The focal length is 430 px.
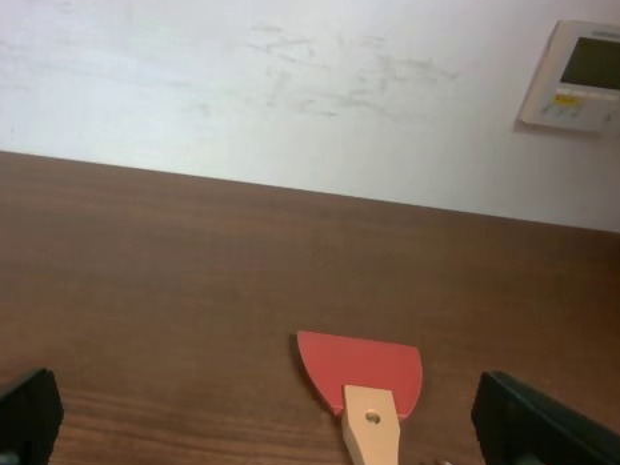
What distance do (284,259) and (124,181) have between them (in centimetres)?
25.9

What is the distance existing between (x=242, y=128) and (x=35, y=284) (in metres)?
0.333

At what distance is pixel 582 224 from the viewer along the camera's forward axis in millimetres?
700

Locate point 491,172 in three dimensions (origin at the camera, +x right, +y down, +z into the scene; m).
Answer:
(0.256, -0.086, 0.646)

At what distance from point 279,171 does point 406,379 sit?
0.370m

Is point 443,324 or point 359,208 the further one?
point 359,208

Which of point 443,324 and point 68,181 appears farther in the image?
point 68,181

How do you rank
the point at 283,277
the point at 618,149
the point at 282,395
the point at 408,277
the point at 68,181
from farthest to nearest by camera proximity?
1. the point at 618,149
2. the point at 68,181
3. the point at 408,277
4. the point at 283,277
5. the point at 282,395

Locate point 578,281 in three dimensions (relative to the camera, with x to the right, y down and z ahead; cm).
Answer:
(31.5, 5.9, 54.7)

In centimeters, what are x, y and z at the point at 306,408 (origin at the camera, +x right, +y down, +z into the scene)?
(-0.3, 12.3, 30.4)

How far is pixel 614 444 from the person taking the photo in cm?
6.7

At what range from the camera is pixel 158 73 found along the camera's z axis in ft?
1.780

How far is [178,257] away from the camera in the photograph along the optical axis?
43.3 centimetres

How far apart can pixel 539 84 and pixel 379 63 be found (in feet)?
0.683

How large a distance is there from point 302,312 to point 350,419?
0.125 m

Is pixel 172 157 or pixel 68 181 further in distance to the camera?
pixel 172 157

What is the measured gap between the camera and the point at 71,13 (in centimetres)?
50.0

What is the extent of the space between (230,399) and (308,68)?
0.420 metres

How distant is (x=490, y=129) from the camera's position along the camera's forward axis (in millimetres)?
615

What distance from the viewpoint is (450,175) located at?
2.112ft

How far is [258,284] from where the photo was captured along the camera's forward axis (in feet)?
1.379

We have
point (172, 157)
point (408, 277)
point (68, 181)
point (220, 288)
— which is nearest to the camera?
point (220, 288)

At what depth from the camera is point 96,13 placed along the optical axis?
504 mm
